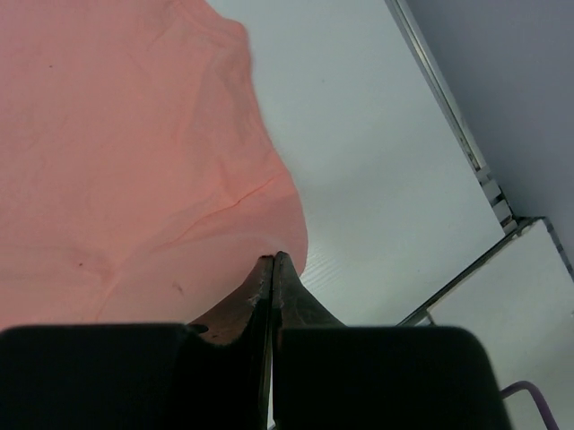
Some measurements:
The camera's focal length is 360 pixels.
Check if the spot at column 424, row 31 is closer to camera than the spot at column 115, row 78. no
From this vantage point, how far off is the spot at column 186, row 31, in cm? 31.4 cm
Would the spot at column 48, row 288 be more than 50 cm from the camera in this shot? no
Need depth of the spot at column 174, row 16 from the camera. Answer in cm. 31.1 cm
